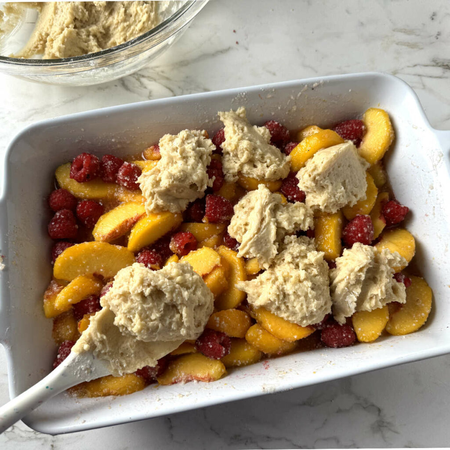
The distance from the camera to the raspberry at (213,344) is 44.8 cm.
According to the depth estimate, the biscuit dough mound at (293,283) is 45.0 cm from the camera.
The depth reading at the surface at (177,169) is 46.3 cm.
